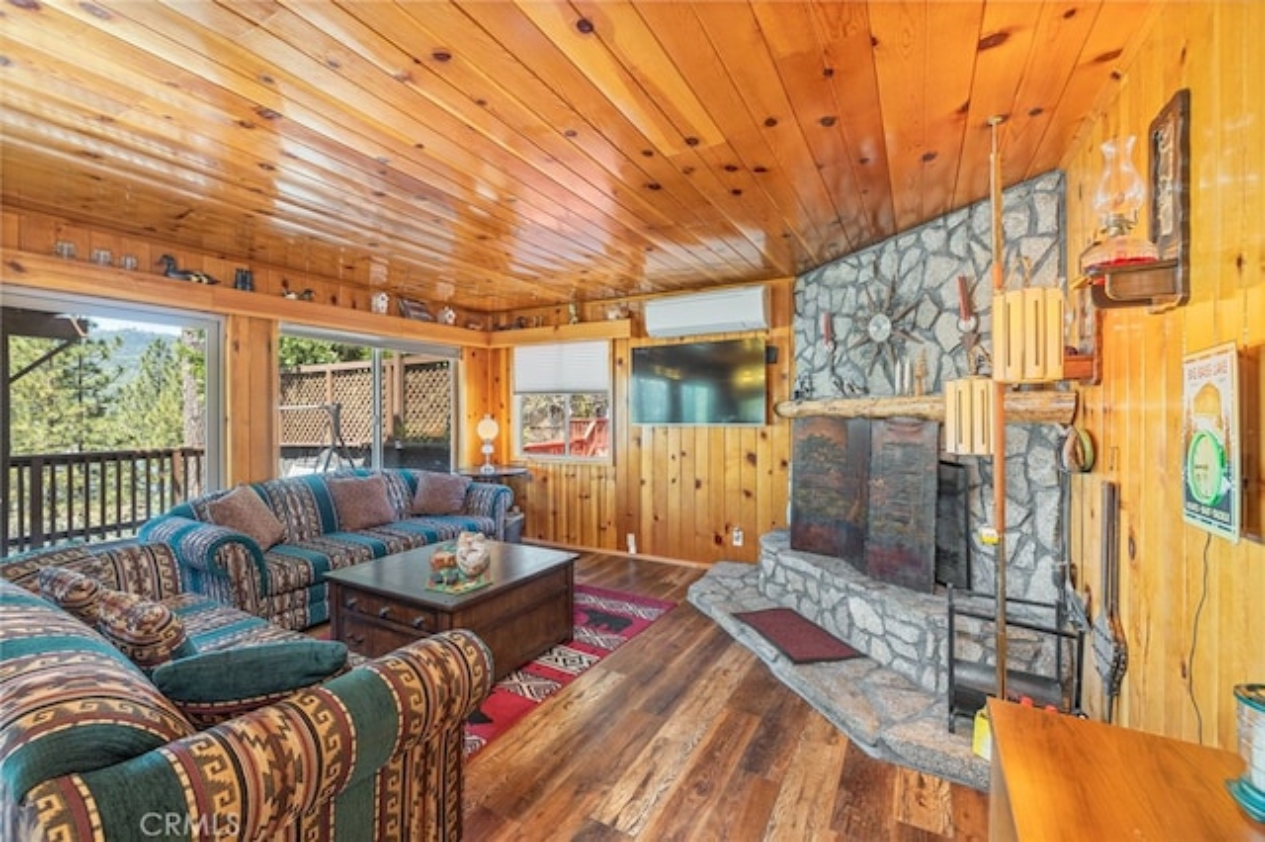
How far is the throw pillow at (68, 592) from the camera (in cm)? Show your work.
Opposite edges: (37, 577), (96, 606)
Real size ≈ 19.0 cm
Apparent size = √((96 - 37)² + (606 - 577)²) = 66 px
Focal length ≈ 550 px
Depth = focal length × real size / apparent size = 550 × 19.0 / 66 = 158.3 cm
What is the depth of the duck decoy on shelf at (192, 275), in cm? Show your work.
Opposite edges: (160, 257), (216, 285)
Real size ≈ 38.6 cm
Apparent size = √((216 - 160)² + (285 - 257)²) = 63 px
Depth = focal length × real size / apparent size = 550 × 38.6 / 63 = 337.0 cm
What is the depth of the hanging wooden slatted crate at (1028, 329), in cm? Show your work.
Opposite edges: (1028, 286), (1028, 384)
Real size ≈ 25.1 cm
Apparent size = 384 - 286 = 98 px
Depth = focal length × real size / apparent size = 550 × 25.1 / 98 = 140.9 cm
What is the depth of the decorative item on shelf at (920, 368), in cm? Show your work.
Opposite edges: (921, 346), (919, 396)
Real size ≈ 26.5 cm
Apparent size = √((921 - 919)² + (396 - 346)²) = 50 px
Depth = focal length × real size / apparent size = 550 × 26.5 / 50 = 291.5 cm
